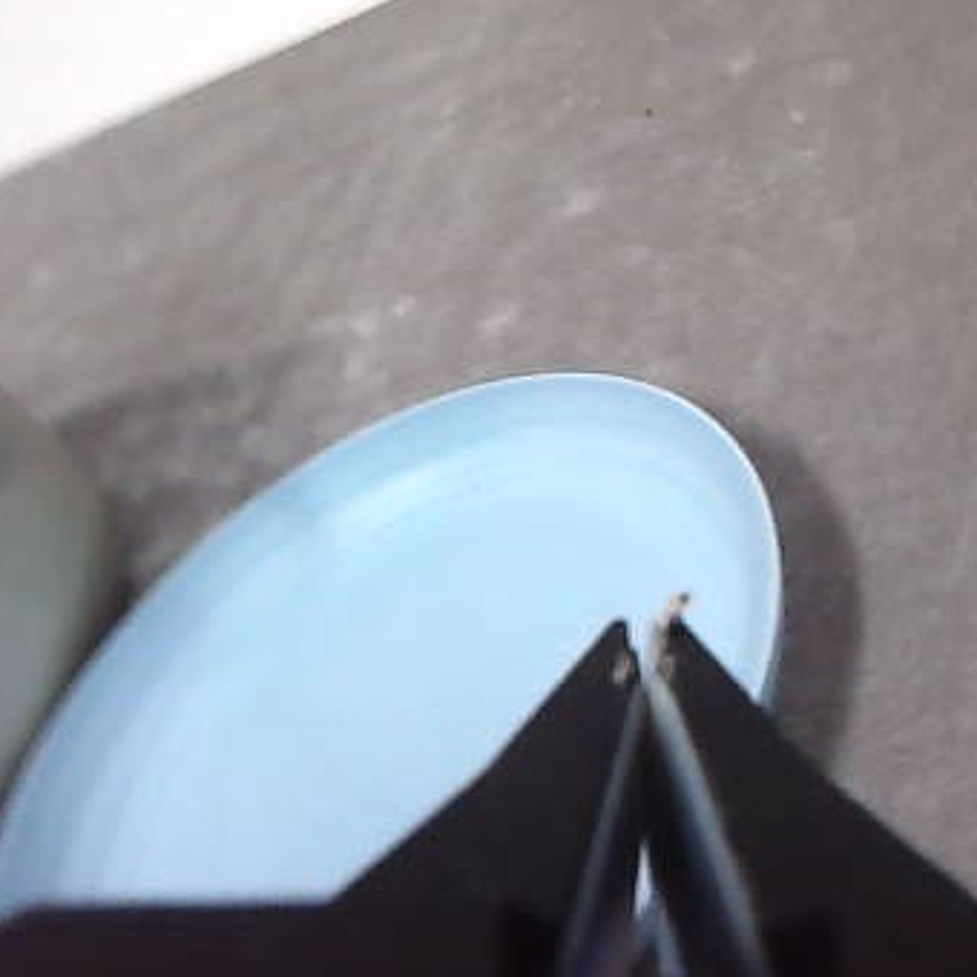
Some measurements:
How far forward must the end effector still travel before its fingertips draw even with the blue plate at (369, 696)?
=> 156 millimeters.
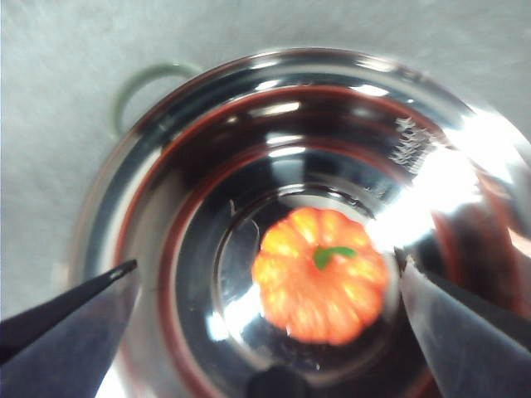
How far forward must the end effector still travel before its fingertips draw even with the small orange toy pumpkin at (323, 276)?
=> 54 millimeters.
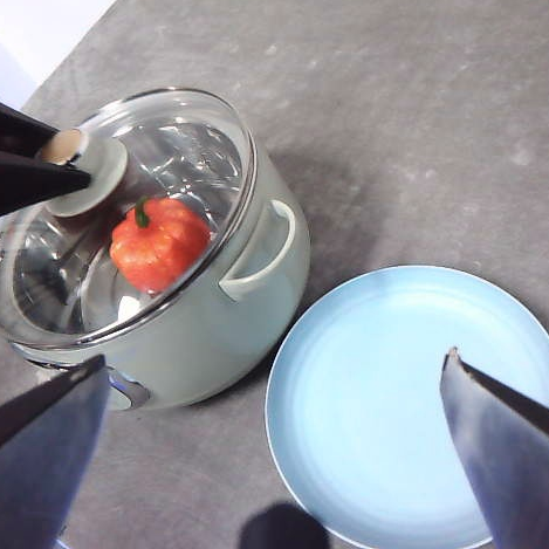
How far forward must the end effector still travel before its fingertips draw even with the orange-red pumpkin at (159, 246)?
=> 268 millimeters.
